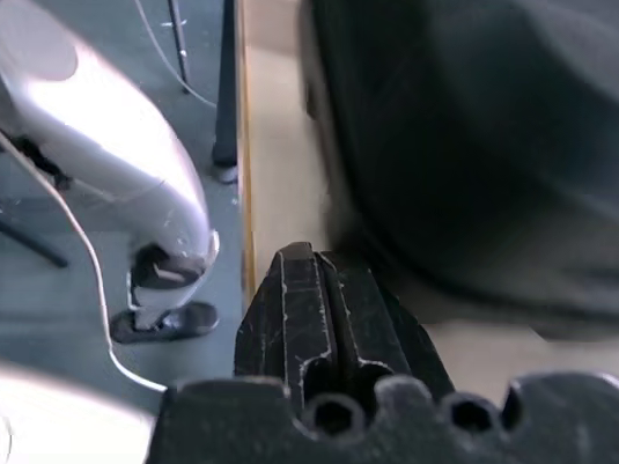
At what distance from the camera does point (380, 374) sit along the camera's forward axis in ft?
0.202

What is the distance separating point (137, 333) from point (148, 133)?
52.8 cm

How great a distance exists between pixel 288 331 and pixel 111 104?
350mm

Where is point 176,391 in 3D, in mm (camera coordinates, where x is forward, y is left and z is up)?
(53, 16, -19)

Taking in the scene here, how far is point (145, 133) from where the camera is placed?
38.2 centimetres

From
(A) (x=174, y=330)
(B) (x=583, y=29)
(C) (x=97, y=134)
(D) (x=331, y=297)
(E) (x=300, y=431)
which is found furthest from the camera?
(A) (x=174, y=330)

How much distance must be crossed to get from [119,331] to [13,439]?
0.588 metres

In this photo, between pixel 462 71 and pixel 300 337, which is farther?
pixel 462 71

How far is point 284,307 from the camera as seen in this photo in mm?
70

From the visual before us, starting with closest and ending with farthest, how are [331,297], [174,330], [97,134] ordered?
[331,297] → [97,134] → [174,330]

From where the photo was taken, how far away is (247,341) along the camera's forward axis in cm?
6.7

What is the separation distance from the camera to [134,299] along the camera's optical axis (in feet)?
2.033

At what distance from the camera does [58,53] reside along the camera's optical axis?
1.067 feet

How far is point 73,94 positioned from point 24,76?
0.036 m

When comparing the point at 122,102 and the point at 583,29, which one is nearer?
the point at 583,29

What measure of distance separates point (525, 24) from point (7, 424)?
30.7 cm

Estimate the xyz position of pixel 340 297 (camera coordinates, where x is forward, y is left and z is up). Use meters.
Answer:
(0.073, -0.005, -0.010)

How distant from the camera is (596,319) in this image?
108 millimetres

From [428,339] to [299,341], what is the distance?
2.0 centimetres

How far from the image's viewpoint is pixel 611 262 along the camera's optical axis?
98 mm

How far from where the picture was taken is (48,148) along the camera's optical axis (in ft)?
1.094

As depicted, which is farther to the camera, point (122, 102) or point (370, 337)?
point (122, 102)

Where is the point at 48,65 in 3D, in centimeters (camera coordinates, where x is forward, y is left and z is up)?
(31.7, 18.7, 12.0)
